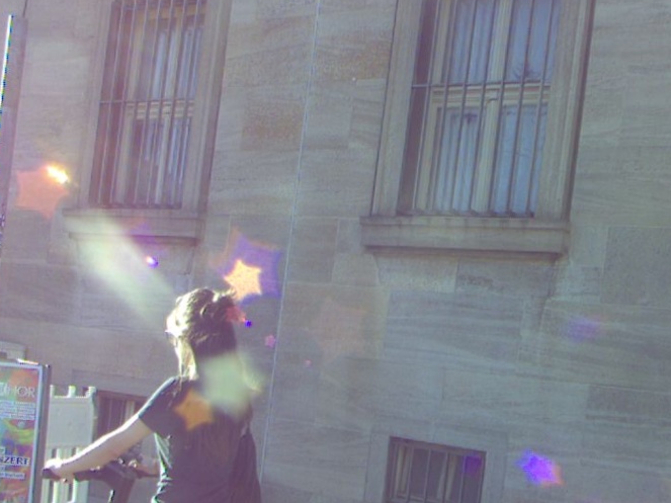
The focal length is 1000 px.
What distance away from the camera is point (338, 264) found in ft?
26.9

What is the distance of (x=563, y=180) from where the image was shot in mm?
7280

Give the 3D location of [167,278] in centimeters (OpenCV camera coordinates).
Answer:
(-153, 25, 913)

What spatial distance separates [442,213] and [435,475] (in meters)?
2.00

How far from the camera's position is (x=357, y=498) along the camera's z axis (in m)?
7.71

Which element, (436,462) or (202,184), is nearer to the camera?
(436,462)

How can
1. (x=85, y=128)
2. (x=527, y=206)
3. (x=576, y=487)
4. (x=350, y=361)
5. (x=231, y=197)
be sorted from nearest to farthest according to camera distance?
(x=576, y=487) < (x=527, y=206) < (x=350, y=361) < (x=231, y=197) < (x=85, y=128)

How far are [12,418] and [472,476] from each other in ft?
11.5

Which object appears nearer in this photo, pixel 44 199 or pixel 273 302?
pixel 273 302

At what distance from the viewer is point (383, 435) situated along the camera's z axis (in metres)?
7.69

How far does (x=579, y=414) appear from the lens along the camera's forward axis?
6.91 m

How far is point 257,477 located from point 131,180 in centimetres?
680

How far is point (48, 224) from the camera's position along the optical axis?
1007cm

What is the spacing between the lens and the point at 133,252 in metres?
9.38

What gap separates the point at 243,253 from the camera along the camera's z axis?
343 inches

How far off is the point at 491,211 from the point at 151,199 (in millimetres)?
3358

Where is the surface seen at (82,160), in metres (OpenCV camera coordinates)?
(-2.44, -0.82, 9.83)

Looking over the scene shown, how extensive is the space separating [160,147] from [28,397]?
13.8 feet

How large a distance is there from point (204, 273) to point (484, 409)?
2.92 metres

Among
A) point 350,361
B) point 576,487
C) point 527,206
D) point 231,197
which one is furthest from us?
point 231,197

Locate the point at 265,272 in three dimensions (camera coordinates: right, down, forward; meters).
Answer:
(-0.59, 0.18, 8.54)

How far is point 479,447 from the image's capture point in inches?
285

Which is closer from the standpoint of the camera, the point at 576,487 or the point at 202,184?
the point at 576,487
